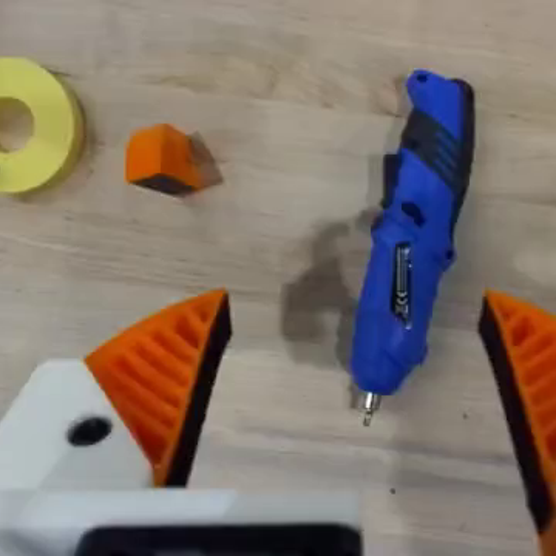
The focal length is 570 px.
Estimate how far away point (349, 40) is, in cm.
38.3
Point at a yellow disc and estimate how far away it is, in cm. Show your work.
Position in the image: (2, 79)
Edges: (11, 57), (11, 192)
Span in pixels = 192 - 57 = 135 px
Physical span ≈ 8.8 cm
Distance = focal length * physical span / span in pixels = 570 * 8.8 / 135 = 37.2 cm
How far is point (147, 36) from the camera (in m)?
0.384
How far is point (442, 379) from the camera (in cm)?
39.2
